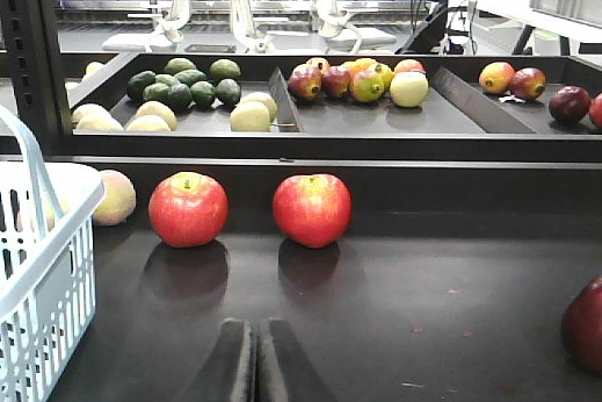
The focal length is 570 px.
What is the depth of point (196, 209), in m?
0.688
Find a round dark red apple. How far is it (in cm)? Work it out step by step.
Location: (595, 321)
Edge pixels: (594, 279), (594, 372)
Apparent span = 372 - 279 = 93 px
Real span ≈ 8.0 cm
Depth = focal length × real span / apparent span = 570 × 8.0 / 93 = 49.0 cm
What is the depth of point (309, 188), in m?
0.706
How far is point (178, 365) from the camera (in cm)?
52.6
